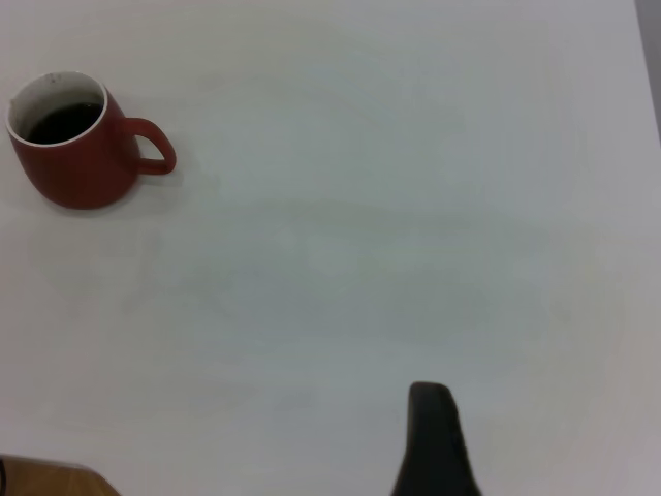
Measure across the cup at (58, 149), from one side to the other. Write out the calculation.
Actual size ≈ 9.1 cm
Edge pixels: (23, 168), (124, 114)
Size in the image = √((124 - 23)² + (168 - 114)²) = 115 px
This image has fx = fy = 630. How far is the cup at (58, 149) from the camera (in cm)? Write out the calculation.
Depth = focal length × actual size / size in the image = 630 × 9.1 / 115 = 49.9 cm
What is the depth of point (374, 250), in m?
0.546
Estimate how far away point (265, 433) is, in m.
0.470
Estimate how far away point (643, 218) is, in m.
0.570
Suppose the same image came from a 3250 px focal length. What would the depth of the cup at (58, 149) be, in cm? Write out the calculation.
Depth = focal length × actual size / size in the image = 3250 × 9.1 / 115 = 257.2 cm
